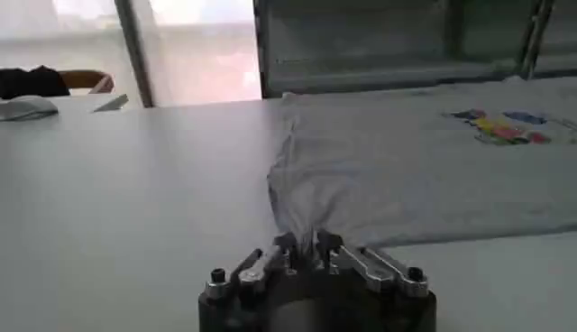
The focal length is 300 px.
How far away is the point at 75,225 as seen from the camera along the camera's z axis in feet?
0.884

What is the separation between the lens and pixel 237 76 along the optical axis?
1.671 meters

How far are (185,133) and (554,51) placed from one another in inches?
67.90

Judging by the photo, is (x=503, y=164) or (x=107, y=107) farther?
(x=107, y=107)

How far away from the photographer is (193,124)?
509mm

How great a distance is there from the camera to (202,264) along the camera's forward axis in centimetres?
21.8

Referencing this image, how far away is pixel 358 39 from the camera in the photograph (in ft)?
4.729

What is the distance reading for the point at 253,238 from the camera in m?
0.240

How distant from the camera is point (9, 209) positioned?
300 mm

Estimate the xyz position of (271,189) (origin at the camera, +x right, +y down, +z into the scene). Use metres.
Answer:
(-0.018, 0.020, 0.299)

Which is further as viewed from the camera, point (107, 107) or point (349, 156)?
point (107, 107)

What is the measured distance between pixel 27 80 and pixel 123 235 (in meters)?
1.650

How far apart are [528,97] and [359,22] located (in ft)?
3.437

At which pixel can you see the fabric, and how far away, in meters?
(379,170), 0.324 meters

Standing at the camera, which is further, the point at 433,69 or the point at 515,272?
the point at 433,69

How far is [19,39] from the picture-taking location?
1585 mm

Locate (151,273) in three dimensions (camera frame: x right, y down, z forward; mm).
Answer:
(-99, 75, 212)

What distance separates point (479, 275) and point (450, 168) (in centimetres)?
15.4
